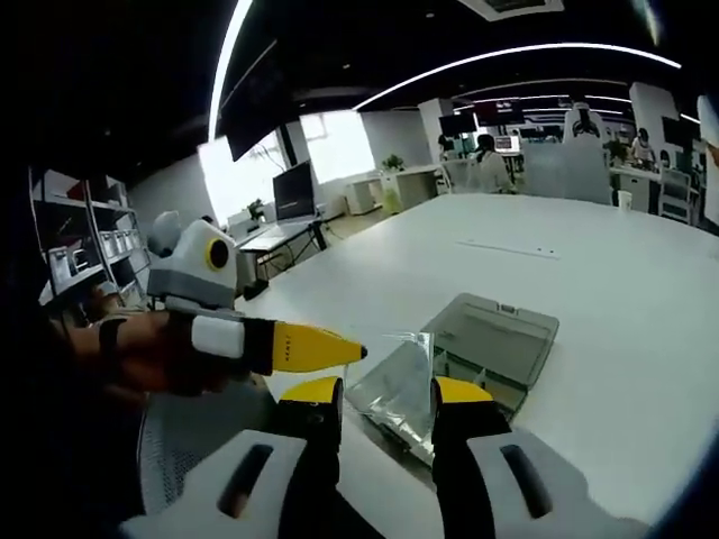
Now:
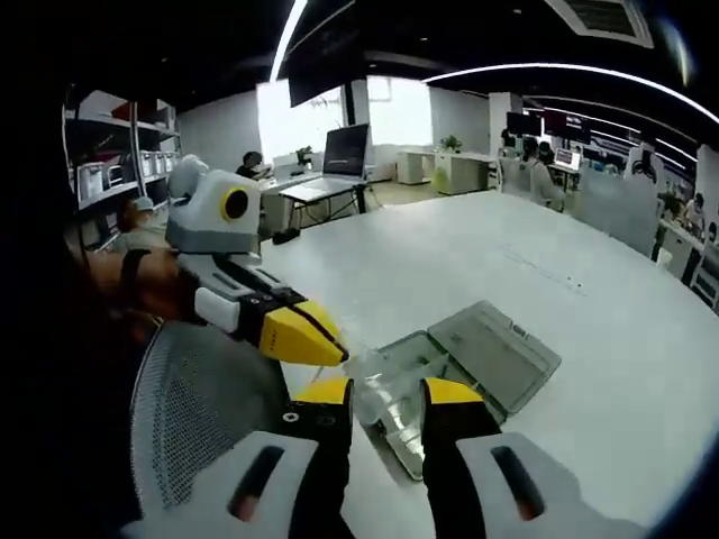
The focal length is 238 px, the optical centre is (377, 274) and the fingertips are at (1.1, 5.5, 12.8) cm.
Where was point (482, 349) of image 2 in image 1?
[477, 338]
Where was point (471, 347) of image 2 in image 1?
[465, 339]
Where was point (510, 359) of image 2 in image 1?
[507, 338]
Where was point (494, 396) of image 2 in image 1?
[506, 376]
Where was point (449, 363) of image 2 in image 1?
[449, 359]
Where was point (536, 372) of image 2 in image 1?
[538, 341]
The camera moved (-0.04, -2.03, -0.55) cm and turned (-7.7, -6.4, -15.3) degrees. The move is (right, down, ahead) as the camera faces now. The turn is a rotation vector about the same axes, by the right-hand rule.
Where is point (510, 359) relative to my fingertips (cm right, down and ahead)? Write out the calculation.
Match in image 1: (507, 338)
Lens distortion: too large to triangulate
Depth ≈ 26.1 cm
Right of the camera ≈ 17.3 cm
Down from the camera ≈ 11.1 cm
From the fingertips = (right, down, depth) - fingertips = (17.3, 11.1, 26.1) - (1.1, 5.5, 12.8) = (16.2, 5.6, 13.3) cm
Is that point where the fingertips would close? no
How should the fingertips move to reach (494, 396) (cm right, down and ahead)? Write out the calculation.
Match in image 1: (506, 376)
Lens distortion: too large to triangulate
Depth ≈ 21.1 cm
Right of the camera ≈ 12.7 cm
Down from the camera ≈ 13.3 cm
From the fingertips = (right, down, depth) - fingertips = (12.7, 13.3, 21.1) - (1.1, 5.5, 12.8) = (11.6, 7.8, 8.3) cm
Is that point where the fingertips would close? no
